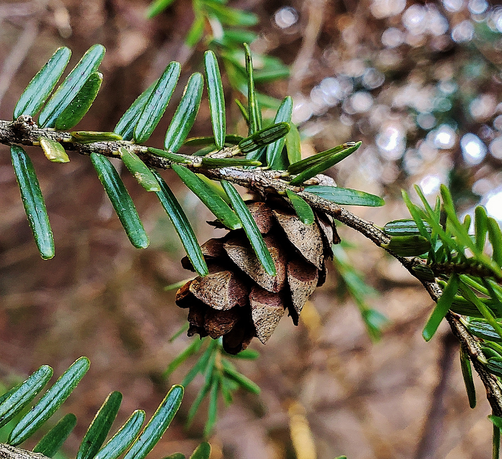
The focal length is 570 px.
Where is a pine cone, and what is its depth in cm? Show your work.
Location: (248, 280)
Edge pixels: (189, 334), (328, 216)
Apparent size = √((328 - 189)² + (334 - 216)²) = 182 px
Physical size ≈ 1.9 cm
Depth = focal length · physical size / apparent size = 570 · 1.9 / 182 = 6.0 cm
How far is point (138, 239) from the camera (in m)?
0.053
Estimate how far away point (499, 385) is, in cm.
5.4
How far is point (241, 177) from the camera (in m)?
0.059
